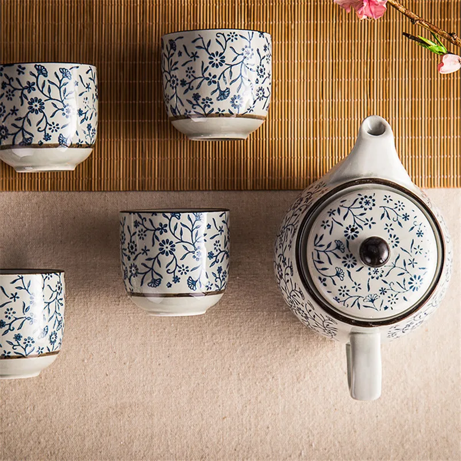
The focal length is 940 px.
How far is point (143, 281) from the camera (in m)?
0.64
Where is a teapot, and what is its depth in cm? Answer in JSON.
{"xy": [363, 256], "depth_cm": 58.5}
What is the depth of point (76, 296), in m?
0.71
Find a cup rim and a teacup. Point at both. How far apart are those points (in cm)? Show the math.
Cup rim: pixel (179, 210), depth ≈ 67.9 cm
Teacup: pixel (217, 81), depth ≈ 63.3 cm
Offset in the image plane ≈ 9.0 cm
Depth offset = 67.9 - 63.3 = 4.6 cm
Total distance = sqrt(offset in the image plane^2 + depth offset^2) = sqrt(9.0^2 + 4.6^2) = 10.1 cm
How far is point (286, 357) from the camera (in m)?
0.71
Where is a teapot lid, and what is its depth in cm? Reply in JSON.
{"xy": [370, 252], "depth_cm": 58.2}
